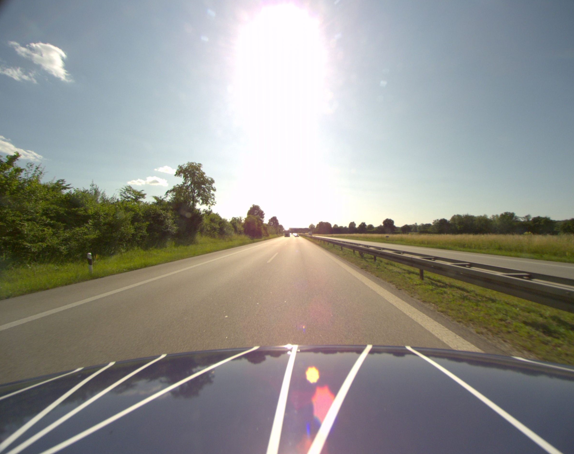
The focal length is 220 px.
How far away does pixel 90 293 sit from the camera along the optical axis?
268 inches

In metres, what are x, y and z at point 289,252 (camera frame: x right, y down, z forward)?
(0.20, 2.18, 18.50)

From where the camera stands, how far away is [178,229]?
24.7 metres

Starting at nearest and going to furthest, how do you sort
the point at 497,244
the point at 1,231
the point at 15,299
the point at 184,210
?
1. the point at 15,299
2. the point at 1,231
3. the point at 497,244
4. the point at 184,210

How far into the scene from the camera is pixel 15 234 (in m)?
10.6

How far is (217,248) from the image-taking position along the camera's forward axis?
83.1 ft

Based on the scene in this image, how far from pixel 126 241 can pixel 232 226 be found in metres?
30.4

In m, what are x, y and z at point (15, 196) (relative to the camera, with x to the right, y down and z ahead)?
(-13.03, -1.41, 11.09)

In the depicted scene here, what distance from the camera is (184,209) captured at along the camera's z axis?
2688 cm

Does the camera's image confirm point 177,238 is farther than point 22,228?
Yes

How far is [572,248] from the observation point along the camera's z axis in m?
15.1

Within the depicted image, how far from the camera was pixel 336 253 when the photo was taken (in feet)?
51.5

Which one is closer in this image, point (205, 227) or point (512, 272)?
point (512, 272)

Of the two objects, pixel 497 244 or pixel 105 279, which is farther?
pixel 497 244

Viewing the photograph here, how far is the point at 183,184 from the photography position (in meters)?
32.6

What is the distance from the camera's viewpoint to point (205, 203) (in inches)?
1306

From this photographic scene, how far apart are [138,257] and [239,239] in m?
29.5

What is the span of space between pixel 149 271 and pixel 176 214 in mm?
15701

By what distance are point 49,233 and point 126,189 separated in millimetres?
15763

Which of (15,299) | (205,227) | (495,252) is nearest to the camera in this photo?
(15,299)

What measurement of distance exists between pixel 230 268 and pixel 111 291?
15.3 ft

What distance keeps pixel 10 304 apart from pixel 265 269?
758 cm

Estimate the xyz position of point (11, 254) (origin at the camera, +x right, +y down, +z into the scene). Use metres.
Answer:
(-11.91, 1.21, 9.93)
